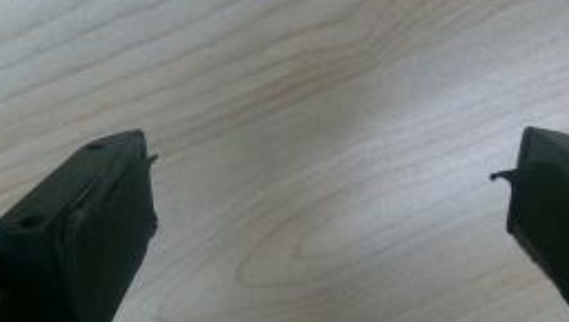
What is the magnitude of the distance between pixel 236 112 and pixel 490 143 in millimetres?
84

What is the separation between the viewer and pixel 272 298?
16.3cm

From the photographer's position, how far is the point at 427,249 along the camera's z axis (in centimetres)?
16.3

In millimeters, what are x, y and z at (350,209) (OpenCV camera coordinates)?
(22, 16, 159)

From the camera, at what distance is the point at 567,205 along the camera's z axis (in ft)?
0.28

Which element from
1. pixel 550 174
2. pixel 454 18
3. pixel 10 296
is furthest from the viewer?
pixel 454 18

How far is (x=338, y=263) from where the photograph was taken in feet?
0.53

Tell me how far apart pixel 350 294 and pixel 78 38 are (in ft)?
0.39

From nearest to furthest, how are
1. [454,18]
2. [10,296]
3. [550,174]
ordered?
[10,296] < [550,174] < [454,18]

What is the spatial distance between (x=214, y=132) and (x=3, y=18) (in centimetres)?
7.0

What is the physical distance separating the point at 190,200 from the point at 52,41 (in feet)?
0.21

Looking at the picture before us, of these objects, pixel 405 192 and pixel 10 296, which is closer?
pixel 10 296

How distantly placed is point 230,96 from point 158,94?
2.2 cm

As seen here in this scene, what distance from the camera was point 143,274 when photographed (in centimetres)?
16.0

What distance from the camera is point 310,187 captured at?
0.516 feet

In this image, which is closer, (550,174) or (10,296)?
(10,296)

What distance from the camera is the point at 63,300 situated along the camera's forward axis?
0.07 metres

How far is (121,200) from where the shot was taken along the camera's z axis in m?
0.09

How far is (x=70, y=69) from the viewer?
148mm

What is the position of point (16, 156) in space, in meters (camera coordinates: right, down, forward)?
(-0.083, -0.001, 0.152)

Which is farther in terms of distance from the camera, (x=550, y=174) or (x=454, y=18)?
(x=454, y=18)

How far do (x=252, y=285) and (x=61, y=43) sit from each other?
0.10 m

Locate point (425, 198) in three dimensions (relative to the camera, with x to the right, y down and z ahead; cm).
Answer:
(4.7, 1.3, 16.0)
